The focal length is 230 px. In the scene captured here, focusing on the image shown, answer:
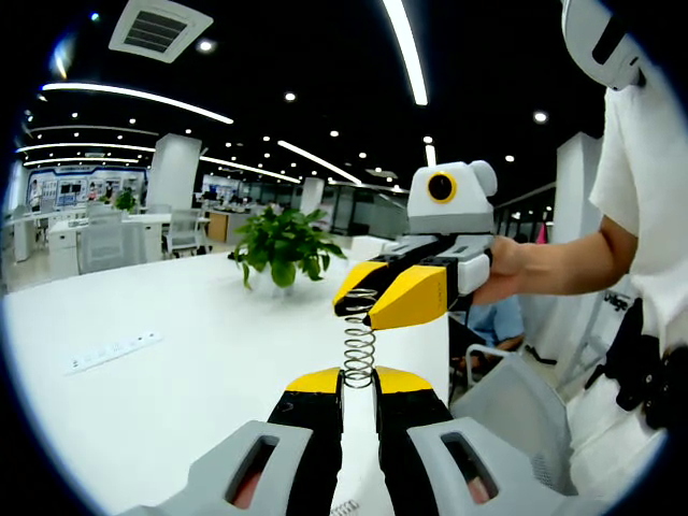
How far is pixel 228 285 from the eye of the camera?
0.74 metres

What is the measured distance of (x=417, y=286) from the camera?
10.1 cm

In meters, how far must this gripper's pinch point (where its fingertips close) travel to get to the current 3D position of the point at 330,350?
0.41

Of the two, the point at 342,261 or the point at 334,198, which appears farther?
the point at 334,198

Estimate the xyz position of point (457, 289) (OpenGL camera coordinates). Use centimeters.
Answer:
(6.2, -1.6, -12.4)

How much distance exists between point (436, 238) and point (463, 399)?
0.33m

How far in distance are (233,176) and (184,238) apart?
4085mm

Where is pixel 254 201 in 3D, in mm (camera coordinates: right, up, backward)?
(-2738, 1689, -5777)

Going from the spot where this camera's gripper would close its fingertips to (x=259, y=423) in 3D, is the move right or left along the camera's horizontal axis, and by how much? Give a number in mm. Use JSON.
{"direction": "left", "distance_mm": 32}

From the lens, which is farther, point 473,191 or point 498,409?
point 498,409

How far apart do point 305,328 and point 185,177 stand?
581.8 cm

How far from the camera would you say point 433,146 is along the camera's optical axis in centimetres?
392.7

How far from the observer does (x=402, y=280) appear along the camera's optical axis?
0.11 meters

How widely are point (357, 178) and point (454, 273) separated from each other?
594.4 cm

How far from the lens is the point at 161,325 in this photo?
0.39 meters

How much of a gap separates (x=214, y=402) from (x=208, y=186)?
262.52 inches

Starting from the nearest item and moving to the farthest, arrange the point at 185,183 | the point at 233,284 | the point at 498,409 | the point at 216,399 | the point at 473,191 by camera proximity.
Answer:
the point at 473,191 → the point at 498,409 → the point at 216,399 → the point at 233,284 → the point at 185,183

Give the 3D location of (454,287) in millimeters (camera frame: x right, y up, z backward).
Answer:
(58, -15, -120)

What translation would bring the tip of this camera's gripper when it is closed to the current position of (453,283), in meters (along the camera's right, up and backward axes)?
(0.053, 0.047, -0.003)

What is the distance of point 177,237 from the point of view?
226.7 centimetres

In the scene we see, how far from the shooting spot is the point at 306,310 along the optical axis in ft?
2.22

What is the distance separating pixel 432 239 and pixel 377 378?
0.13 metres

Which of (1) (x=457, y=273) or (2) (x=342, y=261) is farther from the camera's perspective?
(2) (x=342, y=261)

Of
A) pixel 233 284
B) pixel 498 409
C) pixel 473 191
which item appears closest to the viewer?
pixel 473 191

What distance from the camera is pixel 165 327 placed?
389 mm

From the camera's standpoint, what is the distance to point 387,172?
556.7 cm

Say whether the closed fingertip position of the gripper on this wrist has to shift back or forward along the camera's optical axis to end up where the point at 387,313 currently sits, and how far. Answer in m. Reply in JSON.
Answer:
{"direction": "back", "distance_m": 0.020}
